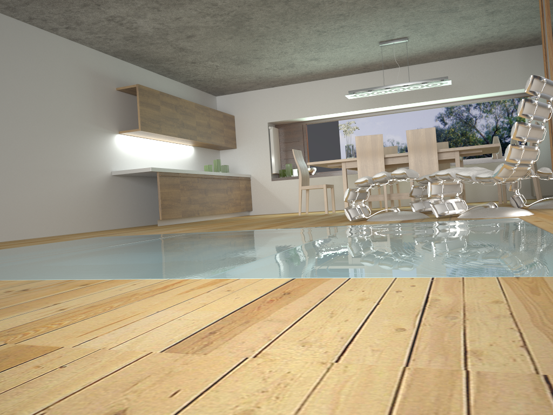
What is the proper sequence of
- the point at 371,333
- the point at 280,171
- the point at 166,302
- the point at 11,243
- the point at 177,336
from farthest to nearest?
the point at 280,171 → the point at 11,243 → the point at 166,302 → the point at 177,336 → the point at 371,333

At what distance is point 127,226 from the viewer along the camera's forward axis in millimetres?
6861

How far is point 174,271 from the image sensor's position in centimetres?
168

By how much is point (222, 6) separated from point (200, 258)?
4.09 meters

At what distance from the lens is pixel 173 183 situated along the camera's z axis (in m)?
6.89

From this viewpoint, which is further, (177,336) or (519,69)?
(519,69)

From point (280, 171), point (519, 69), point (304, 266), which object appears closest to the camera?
point (304, 266)

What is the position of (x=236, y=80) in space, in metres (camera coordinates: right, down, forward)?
(-0.72, -2.02, 8.60)

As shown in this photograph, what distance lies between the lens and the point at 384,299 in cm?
100

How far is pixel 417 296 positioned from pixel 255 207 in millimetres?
8459

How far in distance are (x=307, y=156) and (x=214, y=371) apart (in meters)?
8.91

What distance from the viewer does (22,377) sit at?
2.16 ft

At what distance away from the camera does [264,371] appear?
62 cm

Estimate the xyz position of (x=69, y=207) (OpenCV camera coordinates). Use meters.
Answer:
(-2.54, 0.18, 5.88)

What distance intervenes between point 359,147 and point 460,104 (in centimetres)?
319

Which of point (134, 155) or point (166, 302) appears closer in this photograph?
point (166, 302)

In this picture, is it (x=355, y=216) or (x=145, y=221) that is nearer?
(x=355, y=216)

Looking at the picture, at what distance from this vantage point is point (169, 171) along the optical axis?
6.81m

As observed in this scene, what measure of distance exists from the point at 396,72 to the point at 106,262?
7367 millimetres

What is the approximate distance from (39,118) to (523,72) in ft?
23.5

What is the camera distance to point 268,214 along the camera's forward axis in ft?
29.4

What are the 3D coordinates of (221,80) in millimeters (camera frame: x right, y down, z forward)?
(-978, -2003, 8542)

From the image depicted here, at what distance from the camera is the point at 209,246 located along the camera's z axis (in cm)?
267
